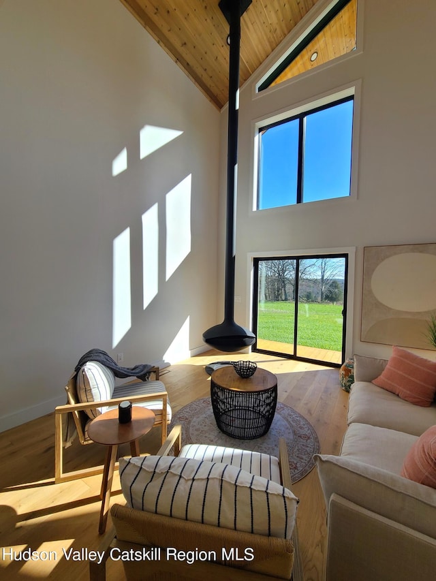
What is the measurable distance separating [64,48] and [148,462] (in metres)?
4.25

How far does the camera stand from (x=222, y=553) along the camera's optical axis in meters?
0.76

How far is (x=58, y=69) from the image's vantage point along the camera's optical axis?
2781mm

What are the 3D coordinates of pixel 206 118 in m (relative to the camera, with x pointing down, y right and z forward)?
(-3.63, -0.24, 5.09)

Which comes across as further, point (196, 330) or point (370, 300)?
point (196, 330)

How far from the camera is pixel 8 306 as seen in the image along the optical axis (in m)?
2.48

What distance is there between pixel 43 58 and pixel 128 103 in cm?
110

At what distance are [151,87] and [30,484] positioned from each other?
5.15 meters

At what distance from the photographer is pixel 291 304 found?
475cm

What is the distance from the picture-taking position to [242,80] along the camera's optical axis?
502 cm

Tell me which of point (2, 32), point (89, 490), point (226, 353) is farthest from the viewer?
point (226, 353)

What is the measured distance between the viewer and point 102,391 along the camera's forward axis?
2.03 metres

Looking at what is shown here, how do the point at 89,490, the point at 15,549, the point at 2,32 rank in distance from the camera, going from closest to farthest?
the point at 15,549, the point at 89,490, the point at 2,32

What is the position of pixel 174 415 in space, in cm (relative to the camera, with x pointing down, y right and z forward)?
(144, -51, 279)

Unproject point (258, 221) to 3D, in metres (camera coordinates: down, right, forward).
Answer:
(-1.44, 0.85, 5.07)

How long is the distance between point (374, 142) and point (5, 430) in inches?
245

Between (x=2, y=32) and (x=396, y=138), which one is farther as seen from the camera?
(x=396, y=138)

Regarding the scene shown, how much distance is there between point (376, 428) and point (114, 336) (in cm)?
315

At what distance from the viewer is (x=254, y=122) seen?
5.02 meters

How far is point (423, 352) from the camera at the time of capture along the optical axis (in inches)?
141

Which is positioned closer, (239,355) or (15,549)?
(15,549)

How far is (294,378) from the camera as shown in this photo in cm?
386

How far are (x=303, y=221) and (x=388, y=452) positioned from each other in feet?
12.7
